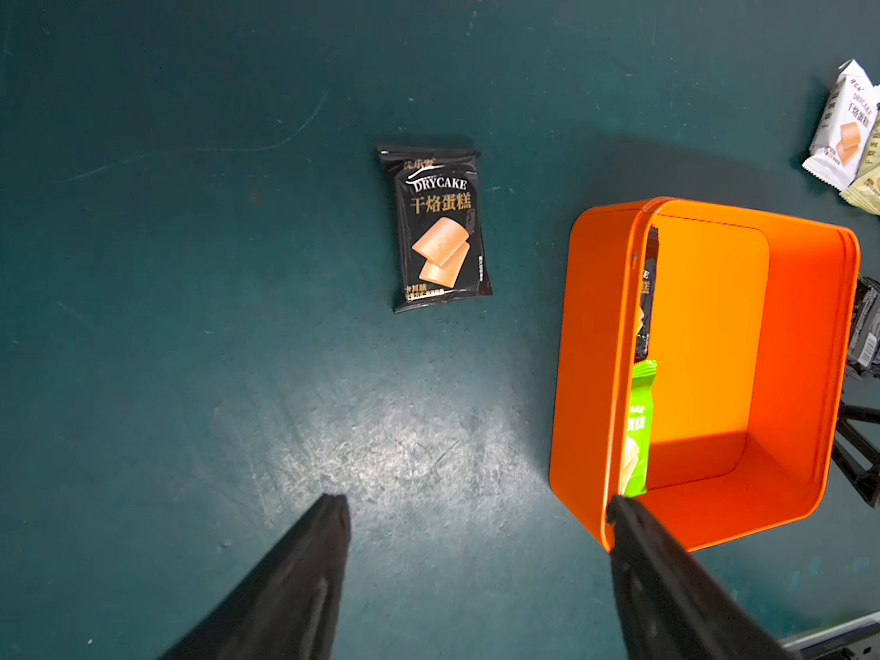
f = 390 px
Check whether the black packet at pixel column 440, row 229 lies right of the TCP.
Nope.
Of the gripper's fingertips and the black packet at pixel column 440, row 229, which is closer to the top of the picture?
The black packet at pixel column 440, row 229.
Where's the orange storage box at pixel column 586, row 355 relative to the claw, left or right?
right
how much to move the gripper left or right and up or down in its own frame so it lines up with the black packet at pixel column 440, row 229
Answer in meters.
0.019 left, then 0.032 up
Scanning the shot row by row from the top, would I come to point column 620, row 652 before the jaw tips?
Nope.
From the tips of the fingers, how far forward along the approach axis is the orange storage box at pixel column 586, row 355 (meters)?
0.118
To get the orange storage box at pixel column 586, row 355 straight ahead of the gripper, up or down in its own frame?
down
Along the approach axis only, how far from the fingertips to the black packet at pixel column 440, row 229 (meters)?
0.122
